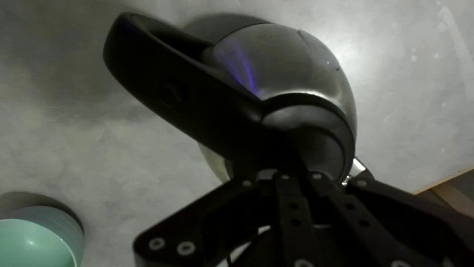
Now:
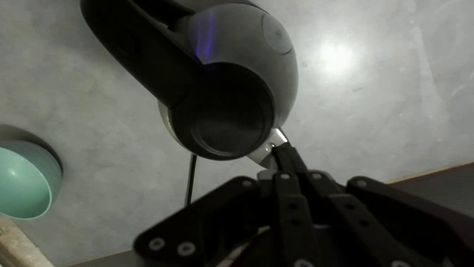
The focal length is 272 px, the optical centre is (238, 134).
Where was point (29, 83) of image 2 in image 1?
[35, 143]
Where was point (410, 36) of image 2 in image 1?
[440, 19]
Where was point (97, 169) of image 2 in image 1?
[120, 222]
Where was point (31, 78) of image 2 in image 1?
[37, 137]
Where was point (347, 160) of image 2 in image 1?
[392, 164]
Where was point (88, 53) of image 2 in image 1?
[94, 100]
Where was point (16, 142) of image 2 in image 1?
[30, 208]
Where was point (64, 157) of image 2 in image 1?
[83, 215]
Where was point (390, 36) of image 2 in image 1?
[417, 22]
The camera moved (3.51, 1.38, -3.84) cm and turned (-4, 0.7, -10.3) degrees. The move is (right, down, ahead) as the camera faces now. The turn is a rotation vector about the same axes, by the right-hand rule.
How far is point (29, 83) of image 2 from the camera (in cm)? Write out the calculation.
In image 1: (35, 143)
Lens distortion: small
Corrected for the turn = (35, 143) rotated by (4, -0.7, 10.3) degrees = (32, 87)
Shift in y = 87 - 83 = 4 px, too small to triangulate
Estimated depth ≈ 44.8 cm
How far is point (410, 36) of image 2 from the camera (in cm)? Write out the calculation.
In image 1: (440, 19)
Lens distortion: small
Corrected for the turn = (440, 19) rotated by (4, -0.7, 10.3) degrees = (460, 36)
Shift in x = 460 - 410 = 50 px
Pixels from centre = 460 - 238 = 222 px
Depth = (focal length * move right - pixels from centre * move ahead) / shift = (272 * 3.51 - 222 * (-3.84)) / 50 = (954.72 - (-852.48)) / 50 = 1807.2 / 50 = 36.1 cm
